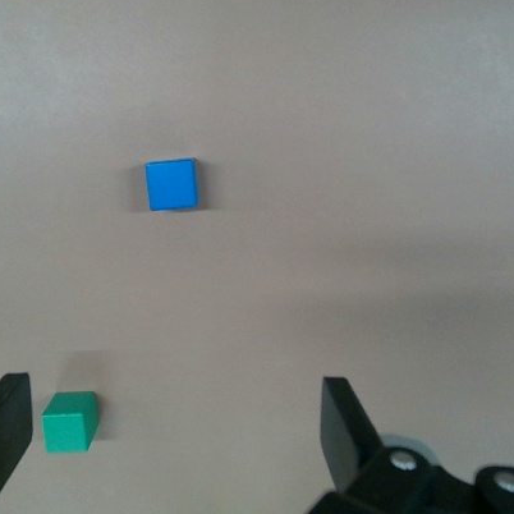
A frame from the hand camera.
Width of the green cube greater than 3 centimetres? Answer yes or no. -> yes
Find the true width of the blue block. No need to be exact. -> approx. 5 centimetres
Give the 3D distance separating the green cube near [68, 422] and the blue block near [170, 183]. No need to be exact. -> approx. 30 centimetres
